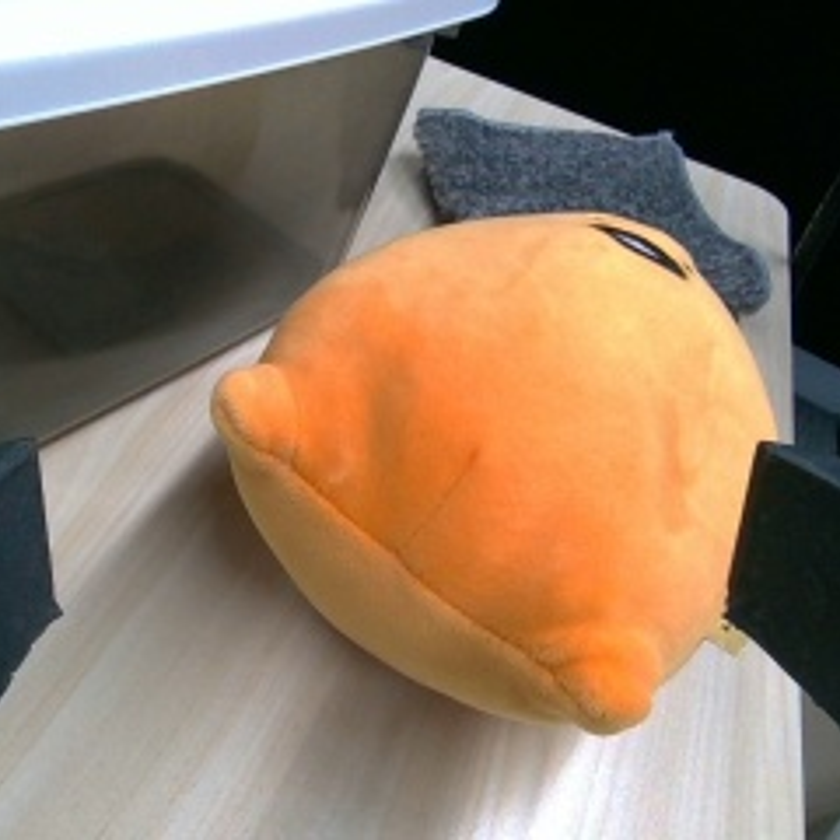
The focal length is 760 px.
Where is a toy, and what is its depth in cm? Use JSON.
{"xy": [491, 435], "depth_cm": 14.7}
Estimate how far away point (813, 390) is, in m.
1.387
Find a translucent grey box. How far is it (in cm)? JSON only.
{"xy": [54, 285], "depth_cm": 19.9}
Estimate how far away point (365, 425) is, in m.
0.157
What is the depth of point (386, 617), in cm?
15.9
